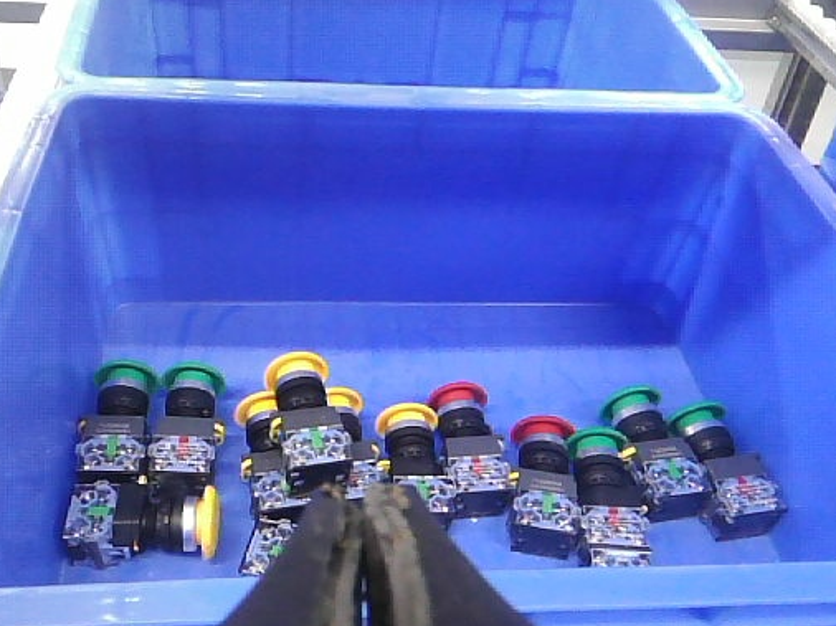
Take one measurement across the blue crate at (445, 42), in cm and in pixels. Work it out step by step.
Actual span: about 42.3 cm
Opposite edges: (65, 48), (712, 48)
Span in the image = 712 - 65 = 647 px
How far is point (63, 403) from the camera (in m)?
0.43
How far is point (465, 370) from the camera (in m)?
0.55
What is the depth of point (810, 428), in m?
0.44
